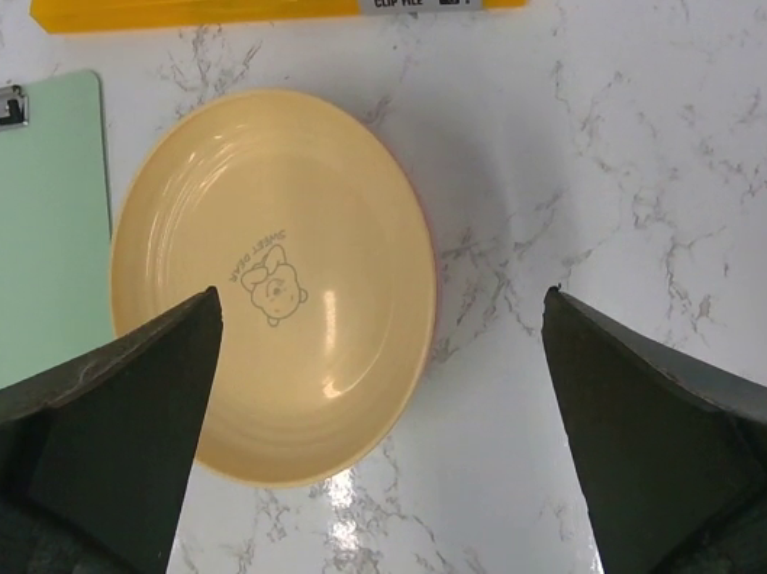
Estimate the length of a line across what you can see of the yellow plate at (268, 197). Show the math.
Real span: about 19.7 cm
Edge pixels: (177, 125), (379, 438)
Apparent span = sqrt((379 - 177)^2 + (438 - 125)^2) = 373 px
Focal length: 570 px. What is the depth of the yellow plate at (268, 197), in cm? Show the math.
Distance from the camera = focal length * real span / apparent span = 570 * 19.7 / 373 = 30.1 cm
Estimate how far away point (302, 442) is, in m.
0.306
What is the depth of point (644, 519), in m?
0.092
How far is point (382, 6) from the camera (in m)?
0.326
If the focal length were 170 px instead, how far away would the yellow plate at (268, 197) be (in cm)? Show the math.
Distance from the camera = focal length * real span / apparent span = 170 * 19.7 / 373 = 9.0 cm
